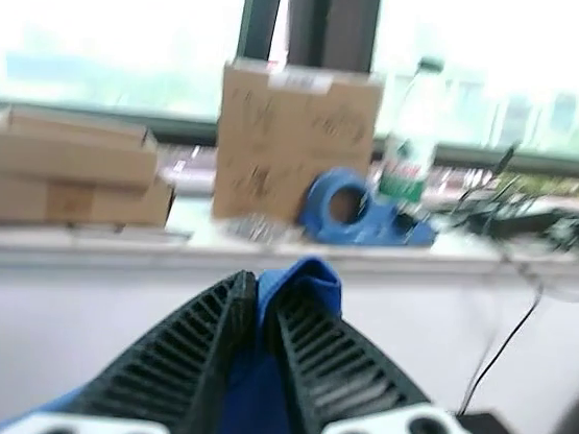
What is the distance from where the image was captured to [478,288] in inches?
24.45

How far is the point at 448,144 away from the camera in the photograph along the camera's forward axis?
0.817 meters

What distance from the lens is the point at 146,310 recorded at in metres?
0.523

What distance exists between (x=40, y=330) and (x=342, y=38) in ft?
1.645

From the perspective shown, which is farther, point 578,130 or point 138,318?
point 578,130

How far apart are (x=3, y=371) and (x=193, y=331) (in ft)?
1.683

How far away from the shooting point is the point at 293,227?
58.0 centimetres

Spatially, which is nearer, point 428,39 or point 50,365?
point 50,365

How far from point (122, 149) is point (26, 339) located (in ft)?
0.738

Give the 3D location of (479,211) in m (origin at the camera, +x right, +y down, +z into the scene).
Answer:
(0.273, -0.008, 0.677)

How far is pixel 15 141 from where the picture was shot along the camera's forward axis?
0.470 metres

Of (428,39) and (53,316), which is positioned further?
(428,39)

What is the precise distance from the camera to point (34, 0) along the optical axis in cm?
66.5

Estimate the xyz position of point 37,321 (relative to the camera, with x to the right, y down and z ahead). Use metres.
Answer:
(-0.265, 0.110, 0.500)

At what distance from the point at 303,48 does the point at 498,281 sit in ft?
1.316

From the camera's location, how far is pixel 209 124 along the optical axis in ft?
2.345

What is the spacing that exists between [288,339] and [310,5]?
1.905 ft

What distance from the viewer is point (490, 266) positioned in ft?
2.002

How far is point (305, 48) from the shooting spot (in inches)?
24.35

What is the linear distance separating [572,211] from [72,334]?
0.703 m

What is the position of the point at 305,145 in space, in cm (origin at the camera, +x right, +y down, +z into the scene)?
(1.8, -8.4, 55.0)
